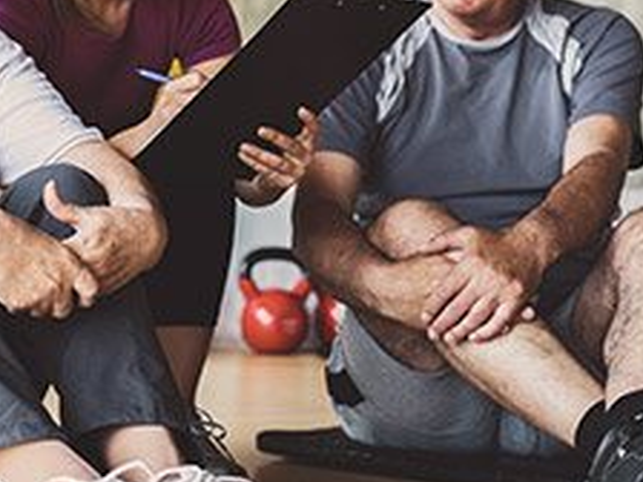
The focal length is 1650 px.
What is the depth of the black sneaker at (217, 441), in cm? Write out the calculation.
Edges: (196, 406), (230, 475)
True size across the line of sight ~ 8.7 cm
Size in pixels = sqrt((230 - 196)**2 + (475 - 406)**2) = 77 px
Depth = focal length * true size / size in pixels = 1650 * 8.7 / 77 = 186.4 cm
